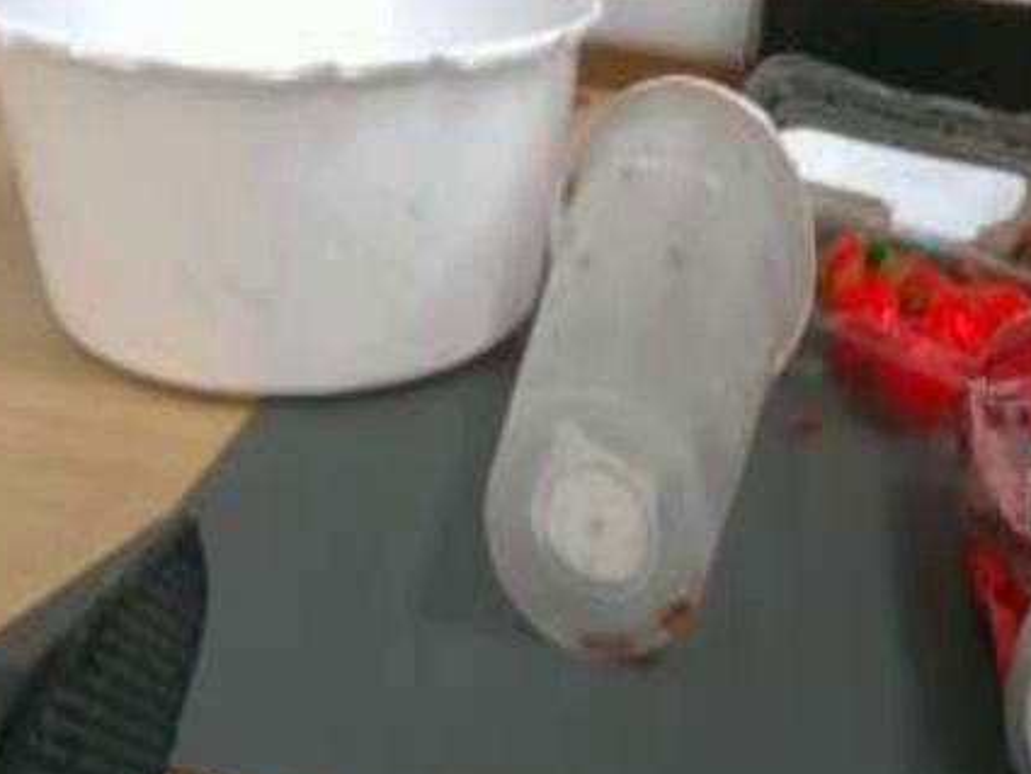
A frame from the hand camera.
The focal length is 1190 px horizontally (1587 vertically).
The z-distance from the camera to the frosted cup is 33 cm.
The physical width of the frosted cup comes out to 7 cm.
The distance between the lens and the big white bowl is 35 cm.
